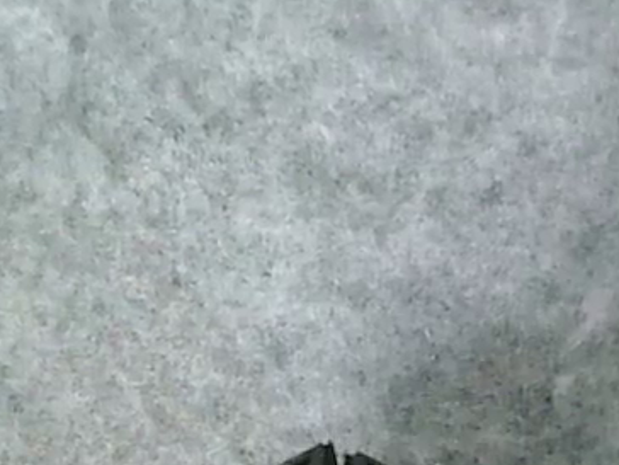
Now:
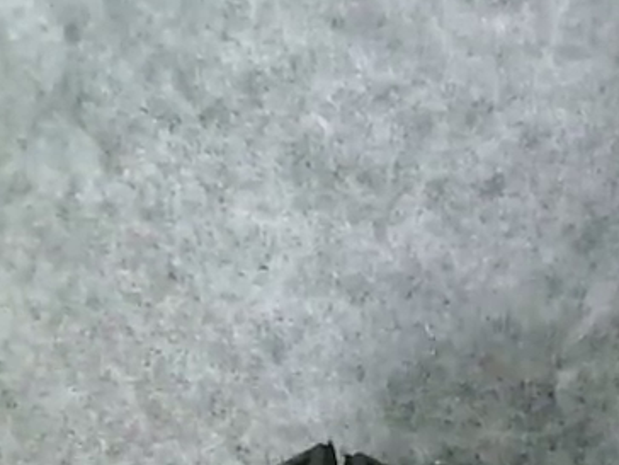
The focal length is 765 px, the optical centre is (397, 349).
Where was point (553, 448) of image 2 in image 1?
[551, 452]
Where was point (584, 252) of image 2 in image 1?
[581, 260]
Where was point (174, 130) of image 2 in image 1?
[178, 139]
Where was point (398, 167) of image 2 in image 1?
[399, 176]
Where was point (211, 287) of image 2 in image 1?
[215, 293]
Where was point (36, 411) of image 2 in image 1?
[43, 415]
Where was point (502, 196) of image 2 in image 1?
[501, 204]
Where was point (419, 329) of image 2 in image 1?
[419, 335]
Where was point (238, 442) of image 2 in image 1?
[242, 445]
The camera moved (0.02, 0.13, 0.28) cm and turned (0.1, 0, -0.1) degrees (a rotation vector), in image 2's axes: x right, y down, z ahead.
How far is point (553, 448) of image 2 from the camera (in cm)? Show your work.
Same point in image 1: (551, 452)
Lens distortion: small
Corrected for the turn = (551, 452) rotated by (-0.1, 0, 0.1) degrees = (551, 454)
Disparity in y = 454 - 448 = 6 px, too small to triangulate
Depth by eye ≈ 14.1 cm
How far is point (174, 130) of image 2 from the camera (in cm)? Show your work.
Same point in image 1: (178, 139)
Lens distortion: small
Corrected for the turn = (178, 139) rotated by (-0.1, 0, 0.1) degrees = (178, 140)
Disparity in y = 140 - 130 = 10 px
Pixels from centre = 140 - 349 = -209 px
Depth = (focal length * move down - pixels from centre * move ahead) / disparity = (765 * 0.13 - (-209) * 0.28) / 10 = (99.45 - (-58.52)) / 10 = 157.97 / 10 = 15.8 cm
